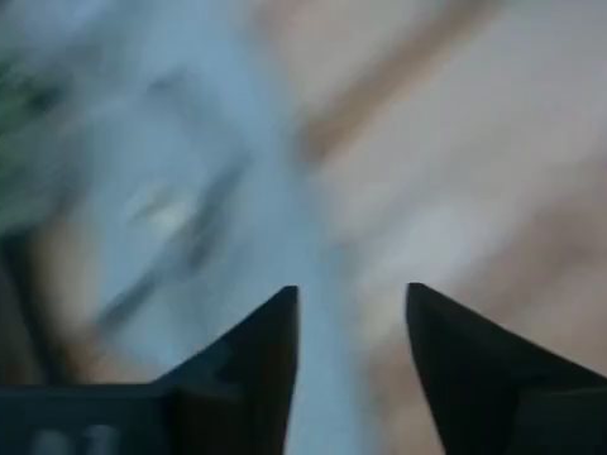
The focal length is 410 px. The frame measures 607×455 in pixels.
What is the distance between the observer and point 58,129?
0.34 meters

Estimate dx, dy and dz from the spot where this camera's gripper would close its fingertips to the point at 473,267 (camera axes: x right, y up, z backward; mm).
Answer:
(71, 1, -89)

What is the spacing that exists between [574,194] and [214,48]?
24.8 centimetres

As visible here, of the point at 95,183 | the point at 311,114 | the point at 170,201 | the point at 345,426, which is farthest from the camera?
the point at 95,183

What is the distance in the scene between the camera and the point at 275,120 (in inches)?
10.36

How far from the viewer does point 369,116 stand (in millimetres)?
237

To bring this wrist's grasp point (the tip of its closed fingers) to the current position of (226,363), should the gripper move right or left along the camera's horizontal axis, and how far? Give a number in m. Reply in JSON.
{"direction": "left", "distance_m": 0.024}

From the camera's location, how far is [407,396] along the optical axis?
196 mm

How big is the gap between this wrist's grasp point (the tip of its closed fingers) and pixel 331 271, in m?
0.12

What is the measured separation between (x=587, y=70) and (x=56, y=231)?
36.3cm

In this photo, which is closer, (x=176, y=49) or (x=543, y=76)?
(x=543, y=76)

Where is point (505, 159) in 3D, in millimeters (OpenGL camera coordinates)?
(101, 34, -203)

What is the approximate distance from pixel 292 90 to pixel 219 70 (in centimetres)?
6.4

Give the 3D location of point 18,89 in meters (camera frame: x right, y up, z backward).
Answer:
(-0.191, 0.093, -0.276)

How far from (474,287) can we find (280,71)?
0.18 meters

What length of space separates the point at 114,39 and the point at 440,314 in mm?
353

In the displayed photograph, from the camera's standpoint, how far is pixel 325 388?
21.1 centimetres

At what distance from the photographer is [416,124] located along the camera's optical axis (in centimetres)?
22.5

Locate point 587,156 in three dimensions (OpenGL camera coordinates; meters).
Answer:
(0.134, 0.034, -0.189)

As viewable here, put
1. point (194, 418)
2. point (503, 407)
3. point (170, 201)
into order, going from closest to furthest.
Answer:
point (194, 418)
point (503, 407)
point (170, 201)

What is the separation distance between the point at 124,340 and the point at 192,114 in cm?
16.1

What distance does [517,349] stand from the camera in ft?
0.22

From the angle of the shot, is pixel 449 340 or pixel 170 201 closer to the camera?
pixel 449 340

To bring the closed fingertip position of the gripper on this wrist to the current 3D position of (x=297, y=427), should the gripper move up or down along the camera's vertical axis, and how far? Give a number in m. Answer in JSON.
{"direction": "down", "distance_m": 0.084}

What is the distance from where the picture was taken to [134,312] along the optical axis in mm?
273

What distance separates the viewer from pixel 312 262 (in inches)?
9.11

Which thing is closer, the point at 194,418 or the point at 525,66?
the point at 194,418
